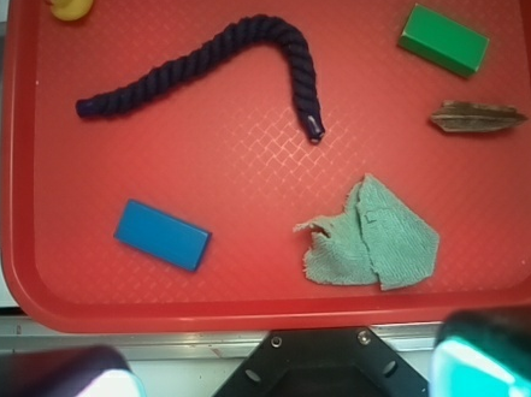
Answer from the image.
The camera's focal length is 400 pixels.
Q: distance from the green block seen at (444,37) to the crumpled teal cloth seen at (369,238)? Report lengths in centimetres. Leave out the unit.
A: 15.8
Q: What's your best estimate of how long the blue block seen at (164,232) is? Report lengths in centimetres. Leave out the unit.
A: 6.2
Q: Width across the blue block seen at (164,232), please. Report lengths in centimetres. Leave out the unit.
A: 3.1
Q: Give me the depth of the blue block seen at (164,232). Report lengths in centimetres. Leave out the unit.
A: 27.1
